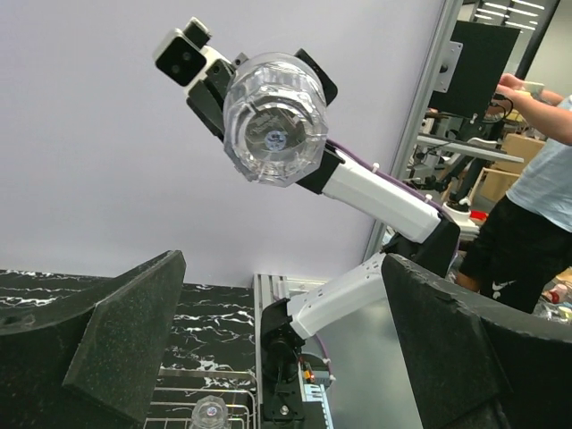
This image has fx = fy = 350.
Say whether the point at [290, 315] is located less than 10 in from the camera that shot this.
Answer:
no
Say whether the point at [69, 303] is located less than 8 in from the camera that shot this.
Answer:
yes
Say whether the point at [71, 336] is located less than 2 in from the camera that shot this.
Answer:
no
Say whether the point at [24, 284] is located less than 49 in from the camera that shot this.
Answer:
yes
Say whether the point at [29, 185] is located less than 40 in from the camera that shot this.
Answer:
yes
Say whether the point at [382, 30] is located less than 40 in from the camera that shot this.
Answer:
yes
